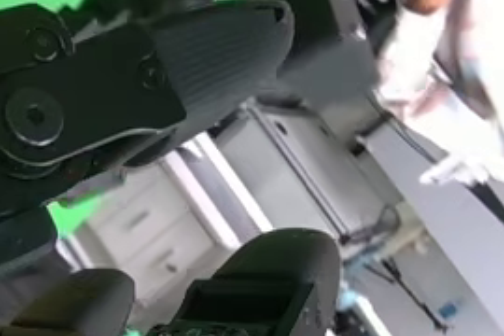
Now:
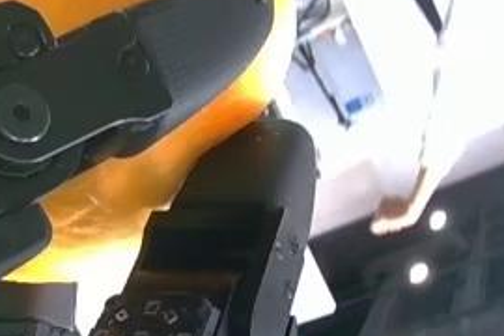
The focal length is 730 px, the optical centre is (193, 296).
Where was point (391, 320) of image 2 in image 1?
out of view
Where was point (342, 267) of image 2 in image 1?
out of view
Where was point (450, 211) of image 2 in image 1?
out of view
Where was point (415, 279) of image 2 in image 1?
out of view
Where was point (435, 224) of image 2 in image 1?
out of view
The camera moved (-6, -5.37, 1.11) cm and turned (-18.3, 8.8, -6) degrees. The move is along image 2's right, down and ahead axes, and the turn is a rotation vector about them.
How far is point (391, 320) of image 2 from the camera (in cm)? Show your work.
Same point in image 1: out of view, so can't triangulate
Depth ~ 549.5 cm
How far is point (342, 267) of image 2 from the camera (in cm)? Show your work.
Same point in image 1: out of view, so can't triangulate
Depth ~ 659.9 cm
